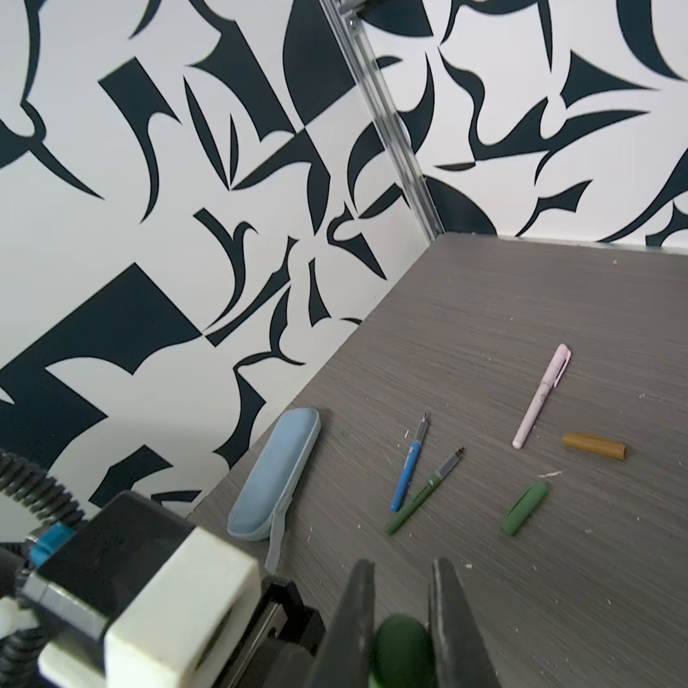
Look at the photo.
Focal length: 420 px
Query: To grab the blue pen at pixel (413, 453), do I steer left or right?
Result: right
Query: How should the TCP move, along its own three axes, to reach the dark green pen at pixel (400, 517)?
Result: 0.4 cm to the right; 28.1 cm down; 26.7 cm forward
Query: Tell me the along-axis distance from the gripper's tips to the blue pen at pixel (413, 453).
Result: 33.3 cm
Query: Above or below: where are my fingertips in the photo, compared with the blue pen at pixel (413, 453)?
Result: below
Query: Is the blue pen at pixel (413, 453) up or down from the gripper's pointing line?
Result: down
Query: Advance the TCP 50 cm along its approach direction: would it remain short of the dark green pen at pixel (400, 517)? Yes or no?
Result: no
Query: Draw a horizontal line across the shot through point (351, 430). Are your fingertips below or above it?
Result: below
